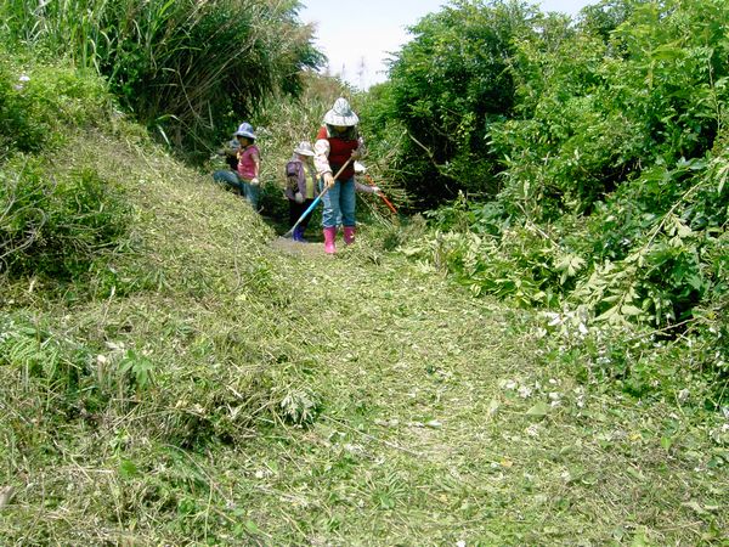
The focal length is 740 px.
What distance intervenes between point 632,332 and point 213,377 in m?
2.47

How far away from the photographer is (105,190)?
4.95 meters

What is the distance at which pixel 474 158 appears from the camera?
9.05m

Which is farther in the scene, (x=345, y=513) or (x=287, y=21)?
(x=287, y=21)

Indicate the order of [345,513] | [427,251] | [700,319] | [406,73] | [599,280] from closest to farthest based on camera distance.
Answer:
1. [345,513]
2. [700,319]
3. [599,280]
4. [427,251]
5. [406,73]

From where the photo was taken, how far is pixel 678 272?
14.4 feet

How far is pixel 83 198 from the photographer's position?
4555 mm

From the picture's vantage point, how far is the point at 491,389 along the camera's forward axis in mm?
4227

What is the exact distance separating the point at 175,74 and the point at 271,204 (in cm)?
221

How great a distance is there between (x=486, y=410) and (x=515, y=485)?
28.6 inches

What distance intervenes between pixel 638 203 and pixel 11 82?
15.6 ft

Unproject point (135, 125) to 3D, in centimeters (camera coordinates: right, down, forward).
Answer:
(-227, -146, 732)

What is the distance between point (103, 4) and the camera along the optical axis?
7418 mm

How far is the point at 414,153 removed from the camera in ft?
31.8

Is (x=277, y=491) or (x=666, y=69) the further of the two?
(x=666, y=69)

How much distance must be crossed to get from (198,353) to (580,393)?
6.64 feet

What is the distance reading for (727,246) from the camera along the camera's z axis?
4051 millimetres

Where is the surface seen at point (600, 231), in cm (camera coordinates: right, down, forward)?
(167, -30, 521)

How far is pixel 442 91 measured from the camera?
9.03m

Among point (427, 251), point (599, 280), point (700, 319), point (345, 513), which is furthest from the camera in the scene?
point (427, 251)

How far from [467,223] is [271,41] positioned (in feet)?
11.7

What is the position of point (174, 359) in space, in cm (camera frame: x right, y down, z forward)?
(-93, 42, 360)

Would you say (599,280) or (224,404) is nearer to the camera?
(224,404)
